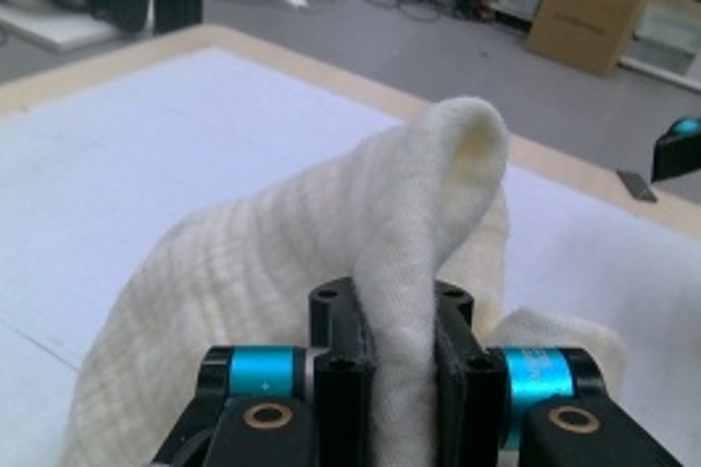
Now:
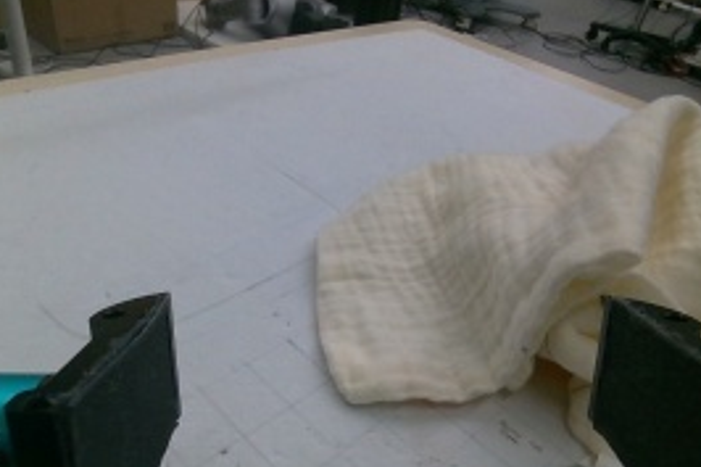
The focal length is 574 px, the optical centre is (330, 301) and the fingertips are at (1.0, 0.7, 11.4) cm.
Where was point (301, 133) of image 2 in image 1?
[57, 253]
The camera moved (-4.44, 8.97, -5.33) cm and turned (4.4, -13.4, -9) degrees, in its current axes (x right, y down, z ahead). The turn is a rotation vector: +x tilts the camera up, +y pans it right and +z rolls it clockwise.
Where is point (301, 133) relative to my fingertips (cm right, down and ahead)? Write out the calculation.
Match in image 1: (57, 253)
Lens distortion: small
Without the rotation = (57, 253) rotated by (-4.4, 13.4, 9) degrees = (215, 270)
Shift in y = 270 - 133 = 137 px
Pixels from centre = 270 - 301 = -31 px
Depth = (focal length * move down - pixels from centre * move ahead) / shift = (574 * 8.97 - (-31) * (-5.33)) / 137 = (5148.78 - 165.23) / 137 = 4983.55 / 137 = 36.4 cm
Right of the camera = (x - centre x) * depth / focal length = (301 - 330) * 36.4 / 574 = -1.8 cm
Down from the camera = (y - centre y) * depth / focal length = (133 - 301) * 36.4 / 574 = -10.7 cm
From the fingertips = (right, down, depth) - fingertips = (-1.8, -10.7, 36.4) - (1.0, 0.7, 11.4) = (-2.8, -11.4, 25.0) cm
Would the fingertips close on that exact spot? no
